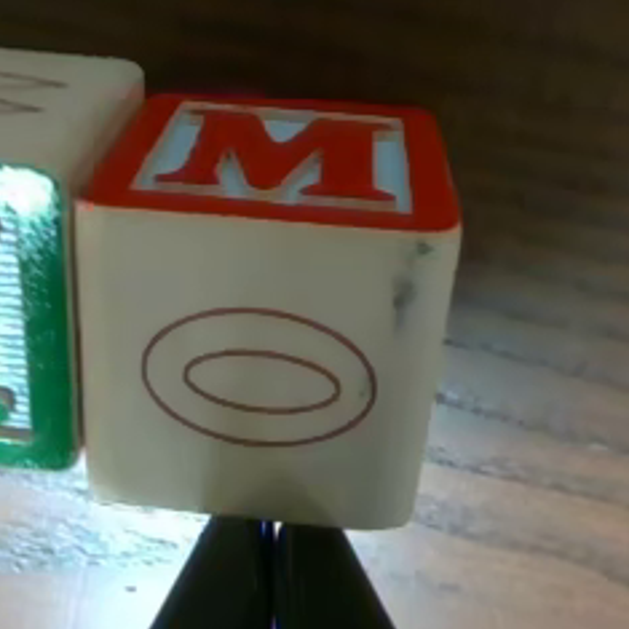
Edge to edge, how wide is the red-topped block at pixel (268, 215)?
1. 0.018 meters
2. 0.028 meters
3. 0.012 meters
2. 0.028 meters
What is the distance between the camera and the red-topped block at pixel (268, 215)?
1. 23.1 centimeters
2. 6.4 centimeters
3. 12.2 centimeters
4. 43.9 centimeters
2. 6.4 centimeters
